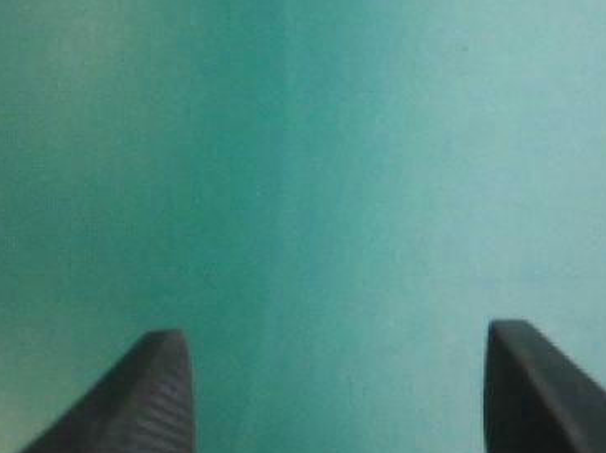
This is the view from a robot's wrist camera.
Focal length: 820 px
<question>How much is the distance from point column 563, row 300 to point column 37, row 397 in centimetres? Reply in plain English.</question>
<answer>19.9 cm</answer>
<question>Range to point column 365, row 166 in centimetres? Reply in plain English.</question>
<answer>It's roughly 33.1 cm from the lens.</answer>
<question>depth of point column 106, row 154
[centimetres] Reply in plain English.</question>
<answer>Looks like 33.6 cm.</answer>
<question>For this image, determine the depth of point column 133, row 207. [centimetres] Reply in plain English.</question>
<answer>I'd say 32.9 cm.</answer>
<question>What is the distance between the camera and point column 466, row 10 in centimetres? Reply in plain English.</question>
<answer>Its depth is about 34.9 cm.</answer>
<question>How far is it from point column 133, row 207 over to point column 106, row 154 in centimetres? Reply in plain English.</question>
<answer>Best guess: 2.6 cm.</answer>
<question>How far away does point column 379, row 258 sit from the point where this was shot in centimetres? Reply in plain English.</question>
<answer>Depth: 32.0 cm.</answer>
